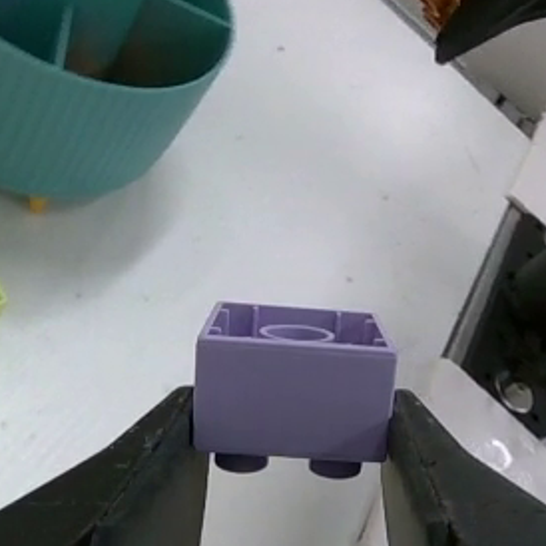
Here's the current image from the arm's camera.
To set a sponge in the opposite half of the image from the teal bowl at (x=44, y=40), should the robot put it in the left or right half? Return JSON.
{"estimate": "right"}

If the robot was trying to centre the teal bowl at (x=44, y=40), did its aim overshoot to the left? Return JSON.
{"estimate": "no"}

